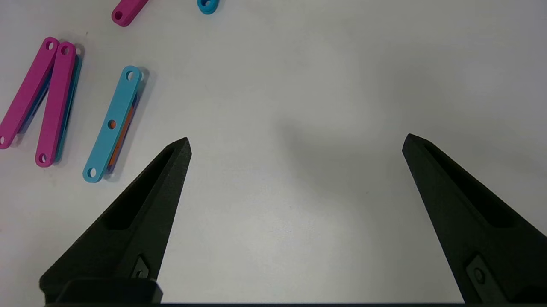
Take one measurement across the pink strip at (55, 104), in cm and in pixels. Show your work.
True size ≈ 12.8 cm
Opposite edges: (43, 166), (68, 42)
Size in pixels = sqrt((68 - 43)^2 + (166 - 42)^2) = 126 px
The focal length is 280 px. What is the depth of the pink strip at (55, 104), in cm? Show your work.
Distance = focal length * true size / size in pixels = 280 * 12.8 / 126 = 28.4 cm
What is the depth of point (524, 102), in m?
0.211
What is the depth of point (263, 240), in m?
0.240
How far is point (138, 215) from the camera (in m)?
0.080
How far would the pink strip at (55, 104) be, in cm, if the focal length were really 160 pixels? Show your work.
Distance = focal length * true size / size in pixels = 160 * 12.8 / 126 = 16.3 cm
